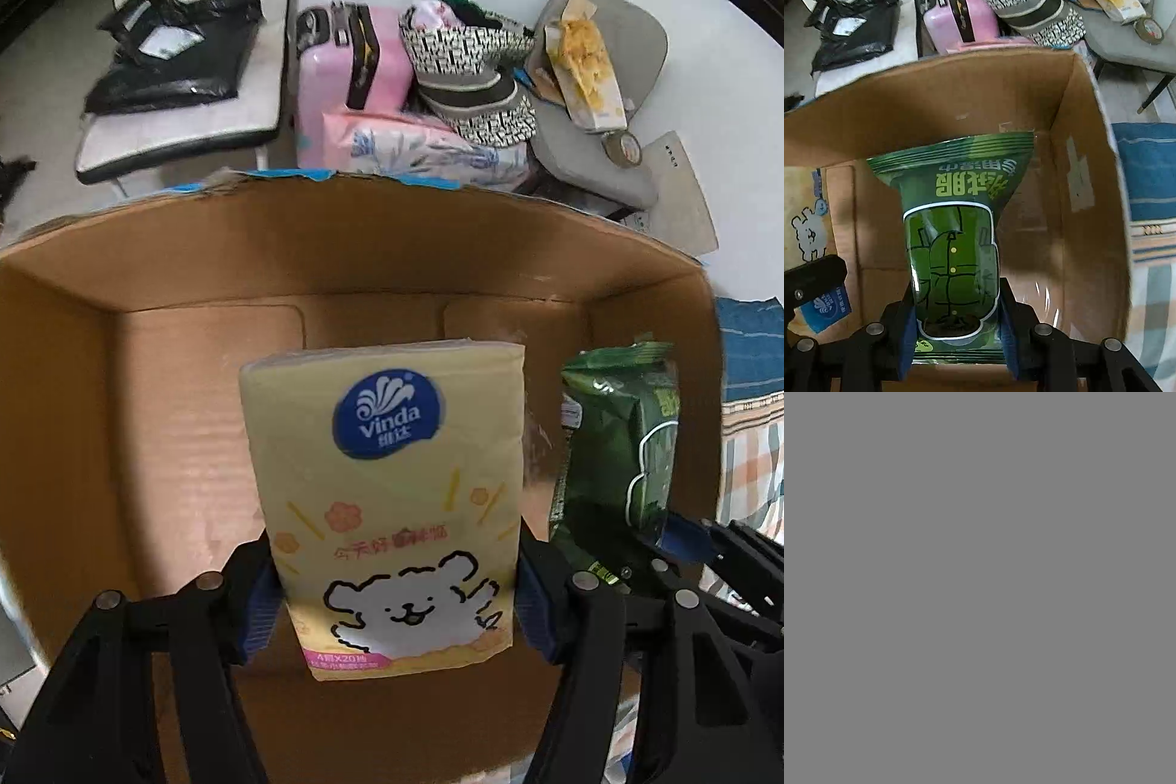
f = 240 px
Query: How far would I have to move to get from the green wipes pouch located at (952, 239) to the spot at (1120, 237) in a straight line, in metres?
Result: 0.077
Query: How far off is the green wipes pouch located at (952, 239) from whoever took this picture, in metres?
Result: 0.095
Query: Give the depth of the spot at (1079, 253) relative to the camera. I need it in metres.
Result: 0.153
Query: Compared with the spot at (1145, 283), is the spot at (792, 51) closer to the camera?
Result: No
